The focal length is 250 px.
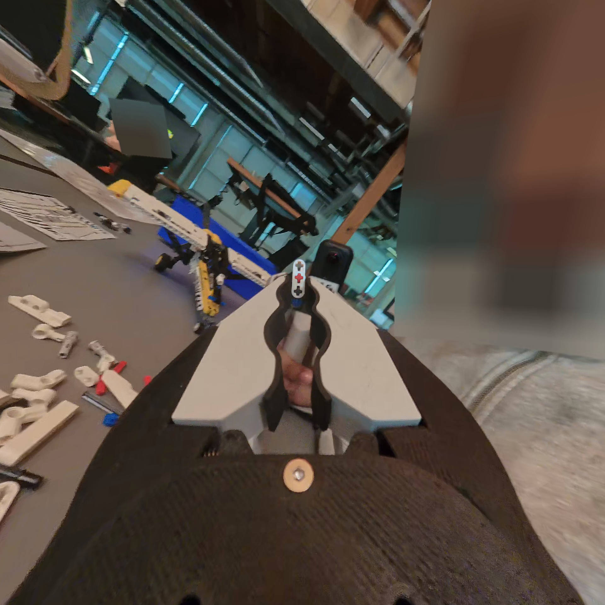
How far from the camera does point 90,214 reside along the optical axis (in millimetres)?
442

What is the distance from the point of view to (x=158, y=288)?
36.1cm

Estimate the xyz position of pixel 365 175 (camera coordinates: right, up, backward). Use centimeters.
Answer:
(98.8, 199.2, -398.7)

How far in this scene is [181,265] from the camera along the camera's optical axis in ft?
1.735

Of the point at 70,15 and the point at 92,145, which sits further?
the point at 92,145

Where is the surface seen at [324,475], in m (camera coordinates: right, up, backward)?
(0.004, -0.034, -0.050)

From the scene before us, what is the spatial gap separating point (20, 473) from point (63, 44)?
1.670 ft

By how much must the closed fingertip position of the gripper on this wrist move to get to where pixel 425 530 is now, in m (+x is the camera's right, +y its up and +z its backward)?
(0.021, -0.053, 0.109)

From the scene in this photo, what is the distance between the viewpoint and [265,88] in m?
4.156

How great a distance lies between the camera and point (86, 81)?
176.36 inches

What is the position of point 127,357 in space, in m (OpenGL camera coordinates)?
(-0.144, -0.046, -0.209)

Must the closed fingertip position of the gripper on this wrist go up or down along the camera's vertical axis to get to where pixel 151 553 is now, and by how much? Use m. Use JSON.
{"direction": "down", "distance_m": 0.055}

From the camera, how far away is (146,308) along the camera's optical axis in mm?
296

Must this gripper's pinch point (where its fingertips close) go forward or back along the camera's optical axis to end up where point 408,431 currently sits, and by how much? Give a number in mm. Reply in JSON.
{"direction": "back", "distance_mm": 91}

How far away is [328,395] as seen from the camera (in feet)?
0.231

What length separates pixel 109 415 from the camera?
0.504 feet

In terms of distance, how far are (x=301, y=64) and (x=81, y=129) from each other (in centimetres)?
319.0

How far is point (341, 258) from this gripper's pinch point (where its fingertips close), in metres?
0.171

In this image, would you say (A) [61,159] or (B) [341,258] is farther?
(A) [61,159]

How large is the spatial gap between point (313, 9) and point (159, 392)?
3.227m

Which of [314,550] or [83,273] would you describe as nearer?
[314,550]

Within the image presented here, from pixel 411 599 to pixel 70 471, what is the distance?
15.9 centimetres

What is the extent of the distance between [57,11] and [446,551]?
1.930 feet

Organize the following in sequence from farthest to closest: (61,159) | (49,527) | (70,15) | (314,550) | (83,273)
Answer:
(61,159) > (70,15) > (83,273) > (49,527) > (314,550)

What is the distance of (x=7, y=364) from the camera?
0.478 ft

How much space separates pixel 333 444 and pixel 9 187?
0.516m

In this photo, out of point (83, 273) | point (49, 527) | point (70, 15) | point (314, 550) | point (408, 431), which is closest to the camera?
point (314, 550)
